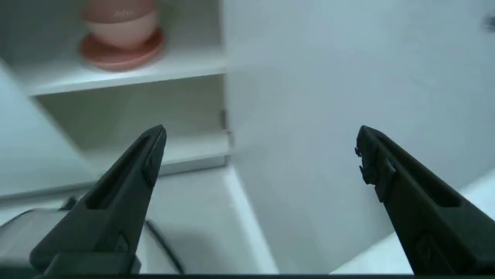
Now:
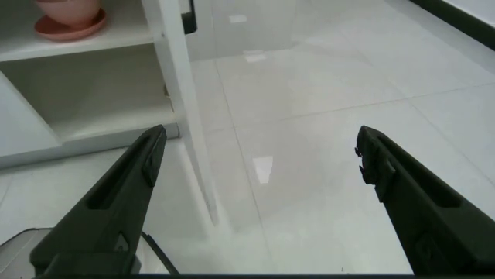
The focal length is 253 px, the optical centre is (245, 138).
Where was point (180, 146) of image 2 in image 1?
[228, 177]
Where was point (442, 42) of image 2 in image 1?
out of view
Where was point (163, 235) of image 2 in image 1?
out of view
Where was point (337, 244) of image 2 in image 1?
out of view
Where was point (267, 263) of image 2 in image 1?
out of view
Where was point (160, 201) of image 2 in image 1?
[211, 248]
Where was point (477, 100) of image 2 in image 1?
out of view
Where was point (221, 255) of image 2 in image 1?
out of view
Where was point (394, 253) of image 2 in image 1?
out of view
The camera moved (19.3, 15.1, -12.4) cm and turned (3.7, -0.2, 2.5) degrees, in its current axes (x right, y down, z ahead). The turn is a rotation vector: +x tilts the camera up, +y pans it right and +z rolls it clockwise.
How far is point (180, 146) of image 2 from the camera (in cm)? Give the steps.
Same point in image 1: (228, 177)
Lens distortion: small
With the camera's turn undone = (228, 177) rotated by (-3.7, 0.2, -2.5) degrees = (231, 195)
Parallax in x = 231 - 180 = 51 px
Pixels from centre = 231 - 245 = -14 px
Depth = (focal length · move right - pixels from centre · move ahead) / parallax = (253 · 19.3 - (-14) · (-12.4)) / 51 = (4882.9 - 173.6) / 51 = 4709.3 / 51 = 92.3 cm
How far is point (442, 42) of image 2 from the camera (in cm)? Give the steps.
Same point in image 1: out of view, so can't triangulate
Estimated depth ≈ 135.3 cm
